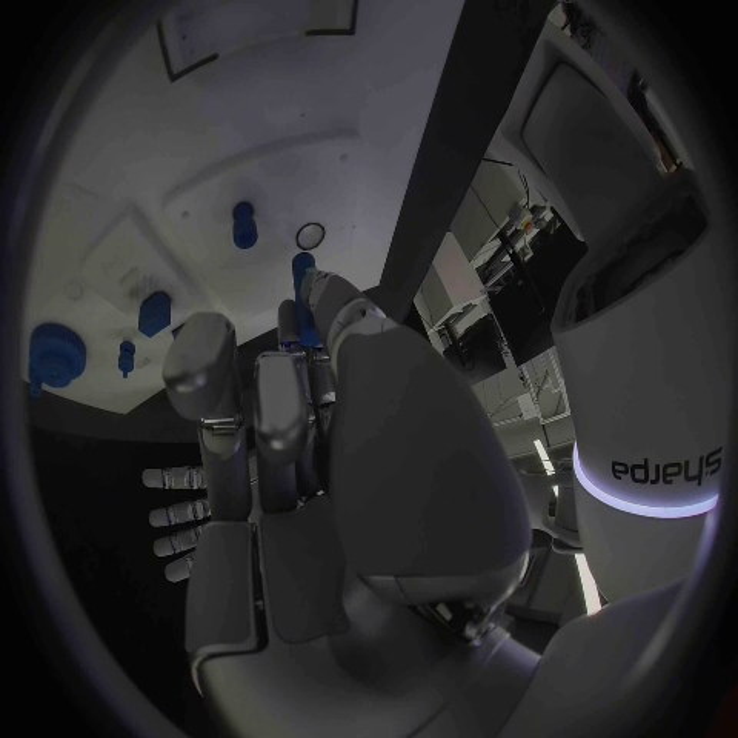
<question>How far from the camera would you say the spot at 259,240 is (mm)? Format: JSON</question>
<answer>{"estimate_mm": 115}</answer>
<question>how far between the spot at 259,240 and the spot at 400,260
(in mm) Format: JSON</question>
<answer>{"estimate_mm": 163}</answer>
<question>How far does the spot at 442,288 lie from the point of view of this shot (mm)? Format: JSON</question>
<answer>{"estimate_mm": 1259}</answer>
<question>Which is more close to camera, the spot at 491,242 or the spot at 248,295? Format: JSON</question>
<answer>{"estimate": "spot at 248,295"}</answer>
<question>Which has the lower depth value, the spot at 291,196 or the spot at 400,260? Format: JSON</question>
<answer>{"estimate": "spot at 291,196"}</answer>
